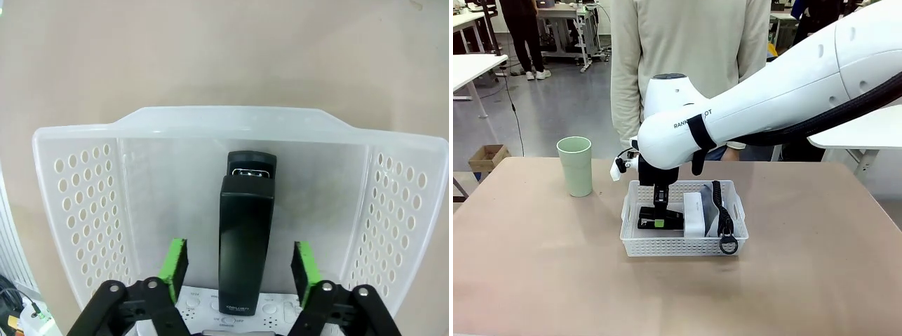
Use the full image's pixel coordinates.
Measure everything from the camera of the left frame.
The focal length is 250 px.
Distance of the stapler at pixel 245,231 from the lens, in cm?
roughly 14.5 cm

What's the actual width across the stapler at pixel 245,231, in cm?
roughly 3.0 cm

